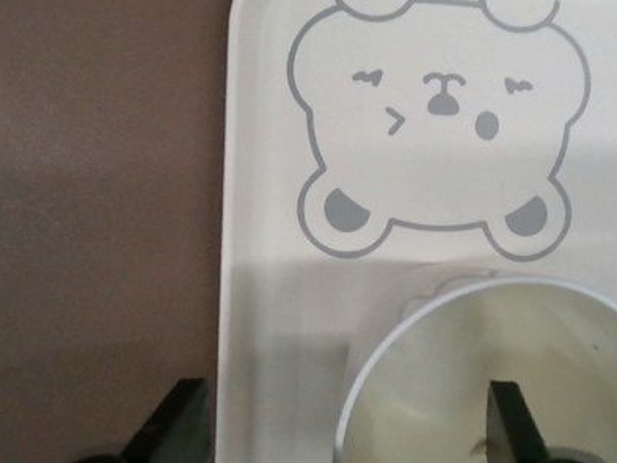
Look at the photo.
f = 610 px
The camera is separated from pixel (250, 396) by 20.7 centimetres.
The camera is separated from pixel (382, 90) by 19.9 centimetres.
The camera is separated from pixel (514, 336) by 18.8 centimetres.
